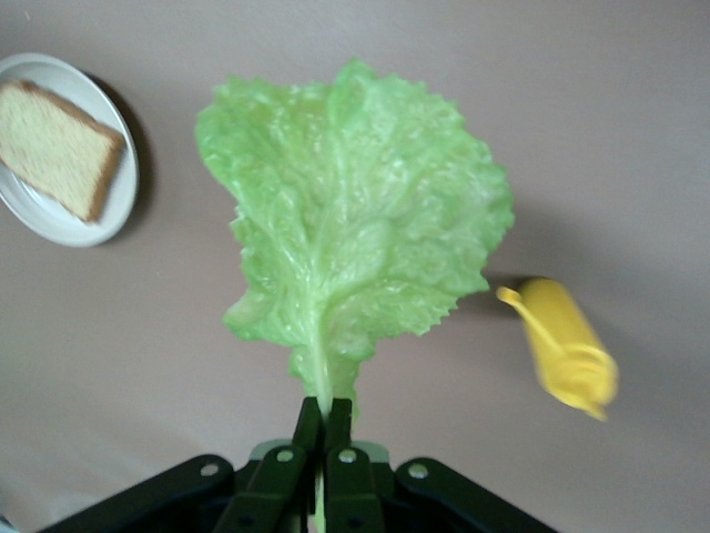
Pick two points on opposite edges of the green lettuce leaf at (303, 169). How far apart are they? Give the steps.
Actual span ≈ 12.7 cm
Opposite edges: (229, 79), (431, 325)
Span in the image = √((431 - 229)² + (325 - 79)²) = 318 px
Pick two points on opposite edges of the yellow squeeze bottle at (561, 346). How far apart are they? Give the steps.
Actual span ≈ 4.8 cm
Opposite edges: (536, 364), (590, 327)
Span in the image = √((590 - 536)² + (364 - 327)²) = 65 px
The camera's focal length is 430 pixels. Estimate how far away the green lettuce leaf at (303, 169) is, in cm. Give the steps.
Depth = focal length · actual span / span in the image = 430 · 12.7 / 318 = 17.2 cm
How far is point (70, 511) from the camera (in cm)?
70.6
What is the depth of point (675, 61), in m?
0.34
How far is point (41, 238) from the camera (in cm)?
53.6
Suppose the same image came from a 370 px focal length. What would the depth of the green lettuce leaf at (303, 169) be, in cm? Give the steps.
Depth = focal length · actual span / span in the image = 370 · 12.7 / 318 = 14.8 cm
